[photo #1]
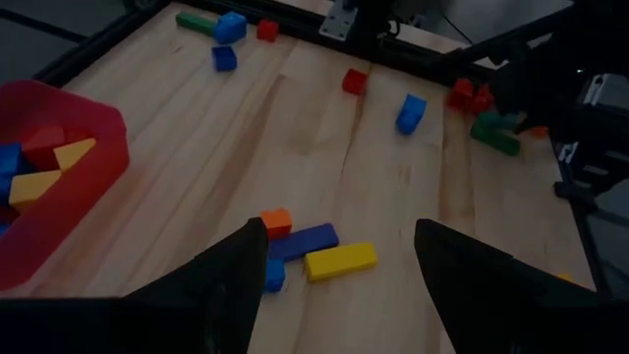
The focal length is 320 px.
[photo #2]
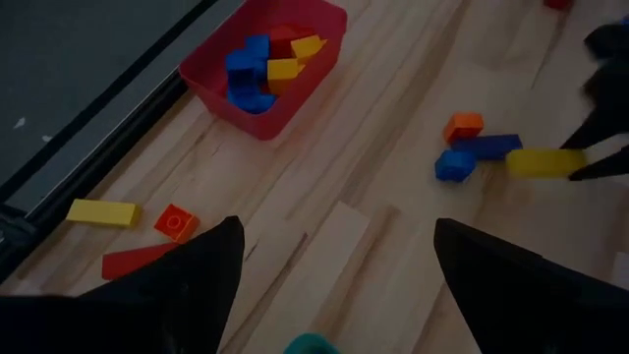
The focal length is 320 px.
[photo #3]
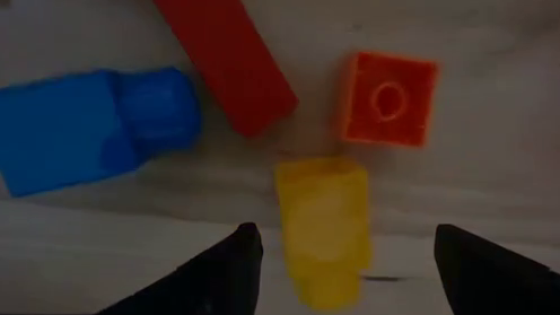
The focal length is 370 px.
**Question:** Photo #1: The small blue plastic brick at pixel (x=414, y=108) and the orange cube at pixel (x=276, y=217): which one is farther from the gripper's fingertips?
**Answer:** The small blue plastic brick.

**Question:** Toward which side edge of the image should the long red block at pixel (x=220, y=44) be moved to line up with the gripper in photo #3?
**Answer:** Right.

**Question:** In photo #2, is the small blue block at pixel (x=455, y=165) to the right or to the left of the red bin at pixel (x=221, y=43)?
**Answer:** Right.

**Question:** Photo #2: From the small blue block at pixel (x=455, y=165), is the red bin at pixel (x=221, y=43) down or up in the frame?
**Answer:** Up.

